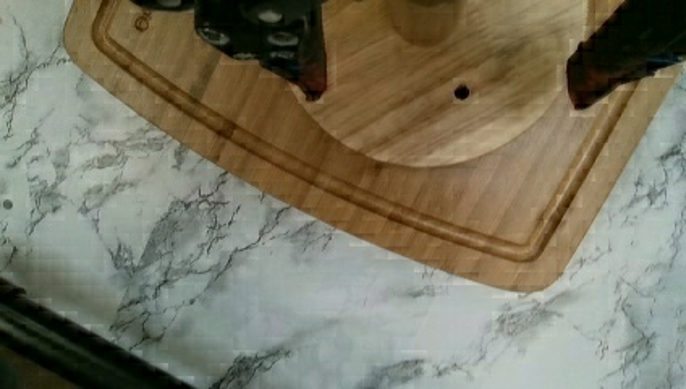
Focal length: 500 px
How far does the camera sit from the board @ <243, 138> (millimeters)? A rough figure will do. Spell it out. two hundred sixty-seven millimetres
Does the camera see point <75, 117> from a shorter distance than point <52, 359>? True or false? false
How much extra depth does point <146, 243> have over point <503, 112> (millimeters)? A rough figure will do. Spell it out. sixty-eight millimetres
